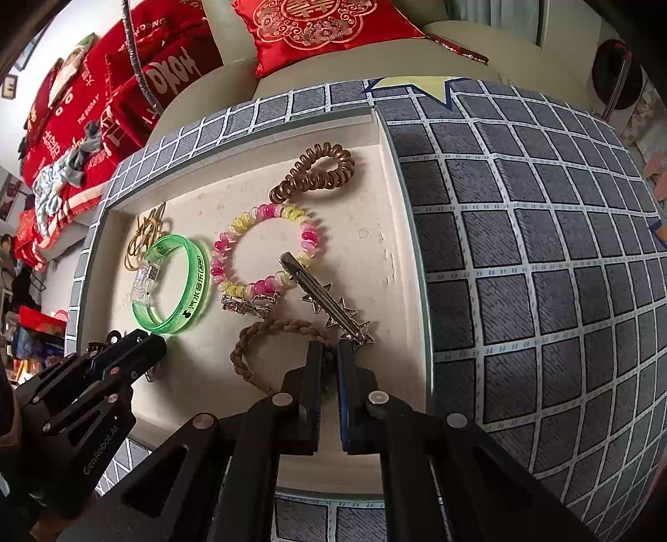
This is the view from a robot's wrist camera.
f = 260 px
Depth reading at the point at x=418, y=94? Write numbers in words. eighteen centimetres
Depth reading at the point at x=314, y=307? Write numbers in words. fourteen centimetres
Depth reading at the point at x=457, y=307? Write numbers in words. twelve centimetres
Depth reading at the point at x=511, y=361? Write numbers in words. eleven centimetres
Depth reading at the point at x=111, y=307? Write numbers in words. nineteen centimetres
